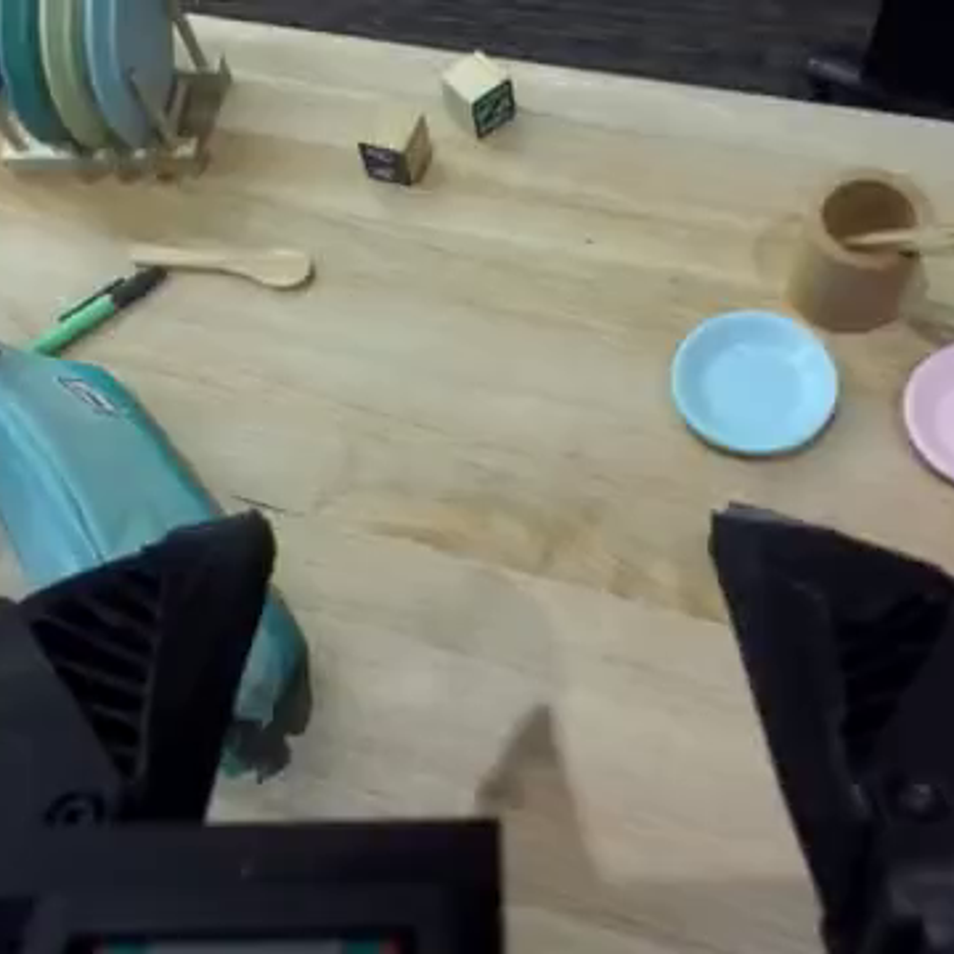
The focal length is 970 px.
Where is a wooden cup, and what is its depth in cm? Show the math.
Position in the image: (849, 287)
Endpoints: (837, 329), (883, 172)
Apparent size = sqrt((883 - 837)**2 + (329 - 172)**2) = 164 px
Real size ~ 7.7 cm
Depth = focal length * real size / apparent size = 970 * 7.7 / 164 = 45.5 cm
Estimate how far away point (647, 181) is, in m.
0.546
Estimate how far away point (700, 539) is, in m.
0.458
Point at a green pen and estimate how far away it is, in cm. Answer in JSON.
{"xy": [136, 287], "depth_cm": 54.9}
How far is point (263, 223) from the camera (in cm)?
56.6
